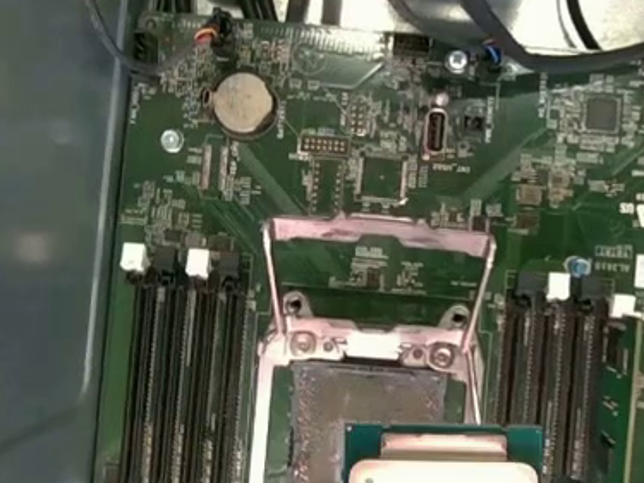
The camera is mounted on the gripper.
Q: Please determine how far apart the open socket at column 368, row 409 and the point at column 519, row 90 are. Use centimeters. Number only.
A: 12.1
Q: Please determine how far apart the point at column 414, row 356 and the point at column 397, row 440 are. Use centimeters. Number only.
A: 7.2
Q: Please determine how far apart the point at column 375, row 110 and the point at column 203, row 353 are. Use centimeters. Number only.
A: 10.1
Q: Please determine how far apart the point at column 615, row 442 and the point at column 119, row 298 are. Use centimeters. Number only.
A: 16.8
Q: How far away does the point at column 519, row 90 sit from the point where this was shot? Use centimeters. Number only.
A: 23.0
